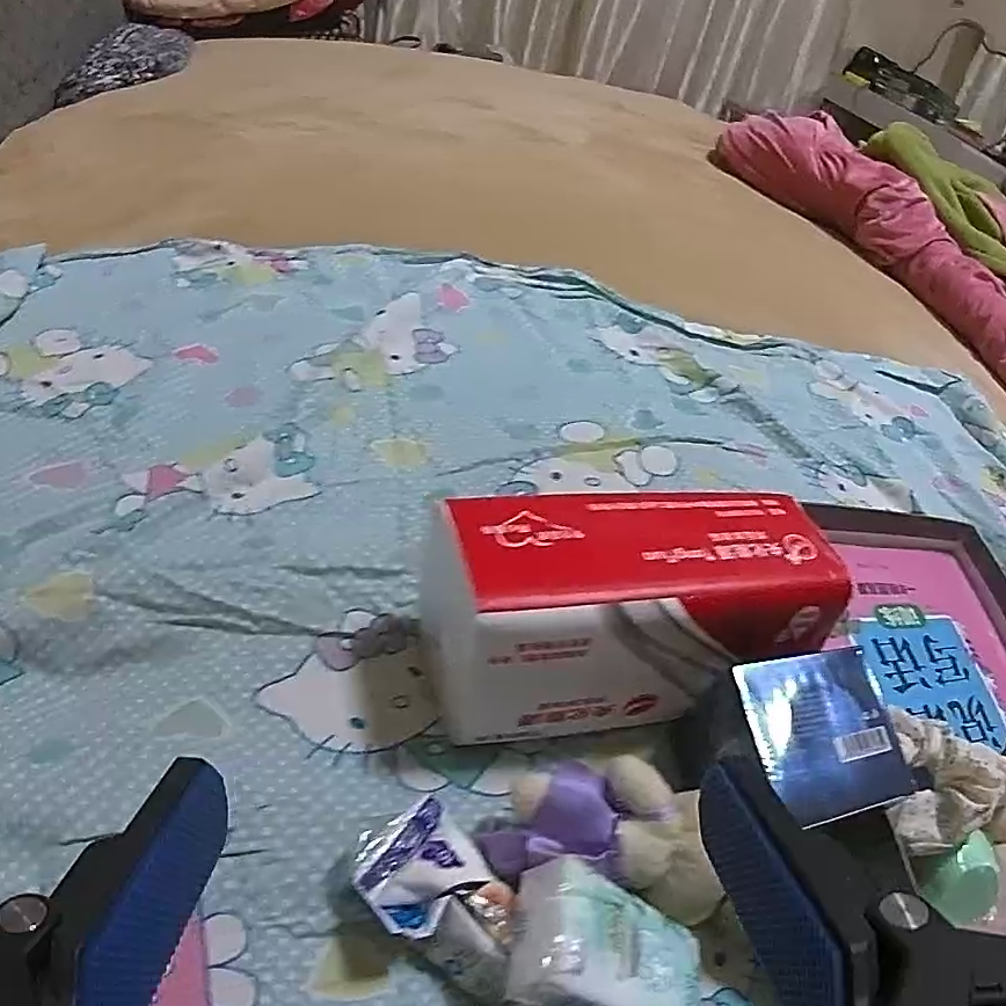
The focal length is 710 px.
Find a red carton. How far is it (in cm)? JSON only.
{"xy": [568, 613], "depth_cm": 24.8}
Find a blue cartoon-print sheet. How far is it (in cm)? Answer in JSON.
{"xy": [21, 530], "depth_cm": 30.0}
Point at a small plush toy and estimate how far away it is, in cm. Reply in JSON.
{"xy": [620, 817], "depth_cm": 24.5}
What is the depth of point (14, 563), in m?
0.287
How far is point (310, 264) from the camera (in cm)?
52.5
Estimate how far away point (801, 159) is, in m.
0.920
